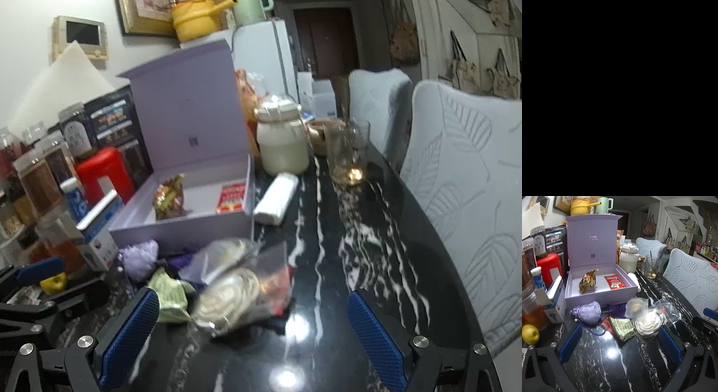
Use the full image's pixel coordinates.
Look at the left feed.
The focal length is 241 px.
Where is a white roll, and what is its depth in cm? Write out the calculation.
Position in the image: (276, 198)
Edge pixels: (264, 193), (289, 204)
Span in the image = √((289 - 264)² + (204 - 193)²) = 27 px
True span ≈ 4.5 cm
Distance from the camera = focal length · true span / span in the image = 241 · 4.5 / 27 = 40.2 cm
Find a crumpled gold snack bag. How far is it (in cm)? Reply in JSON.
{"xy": [169, 200], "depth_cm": 37.9}
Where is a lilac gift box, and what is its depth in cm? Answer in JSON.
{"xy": [196, 229], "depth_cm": 32.0}
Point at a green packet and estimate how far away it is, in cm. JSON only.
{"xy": [171, 297], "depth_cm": 24.6}
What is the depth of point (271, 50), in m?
0.887
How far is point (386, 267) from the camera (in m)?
0.251
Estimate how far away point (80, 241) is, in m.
0.303
